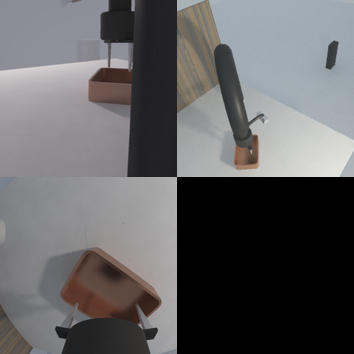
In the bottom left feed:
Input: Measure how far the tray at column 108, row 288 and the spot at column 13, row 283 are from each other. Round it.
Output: 31 cm
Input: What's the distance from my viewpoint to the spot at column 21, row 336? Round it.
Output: 44 cm
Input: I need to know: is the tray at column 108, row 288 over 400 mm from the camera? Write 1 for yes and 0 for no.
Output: 0
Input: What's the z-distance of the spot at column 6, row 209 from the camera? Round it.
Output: 23 cm
